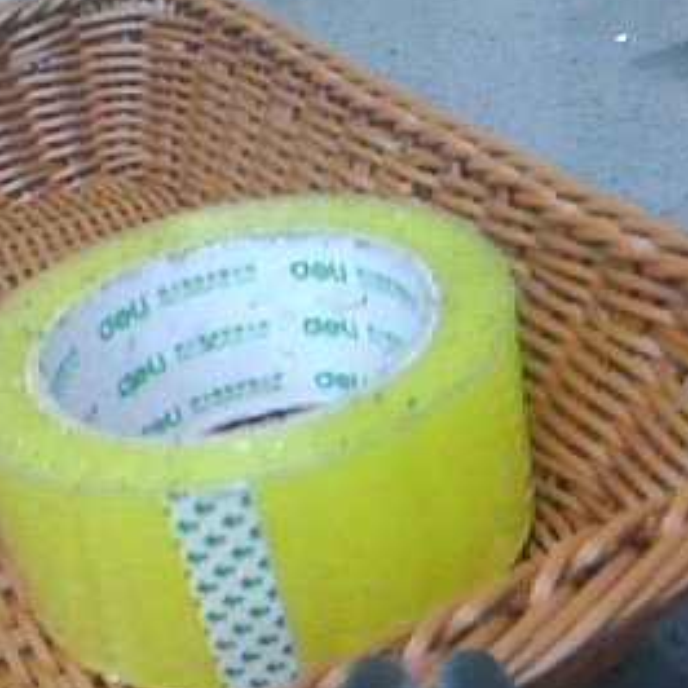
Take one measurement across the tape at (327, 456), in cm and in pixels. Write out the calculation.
Real size ≈ 10.1 cm
Opposite edges: (8, 547), (512, 318)
Size in pixels = √((512 − 8)² + (547 − 318)²) = 554 px
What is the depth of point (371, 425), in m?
0.21
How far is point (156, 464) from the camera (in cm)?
21.2
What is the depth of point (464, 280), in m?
0.25
